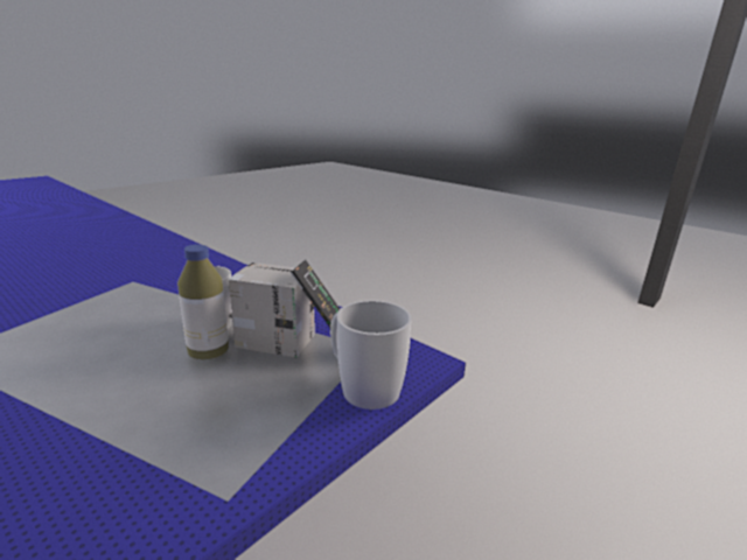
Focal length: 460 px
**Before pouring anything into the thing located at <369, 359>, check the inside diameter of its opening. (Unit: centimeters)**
8.4 cm

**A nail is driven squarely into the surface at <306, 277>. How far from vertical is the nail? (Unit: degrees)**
54 degrees

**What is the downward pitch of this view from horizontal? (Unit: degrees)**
23 degrees

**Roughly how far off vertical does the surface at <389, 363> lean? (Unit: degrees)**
3 degrees

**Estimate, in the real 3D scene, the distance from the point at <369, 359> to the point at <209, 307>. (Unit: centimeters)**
24.7 cm

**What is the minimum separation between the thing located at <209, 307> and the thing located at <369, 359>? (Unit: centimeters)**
16.2 cm

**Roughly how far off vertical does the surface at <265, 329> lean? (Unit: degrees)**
0 degrees

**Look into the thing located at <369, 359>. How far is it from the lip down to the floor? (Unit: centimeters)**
10.4 cm

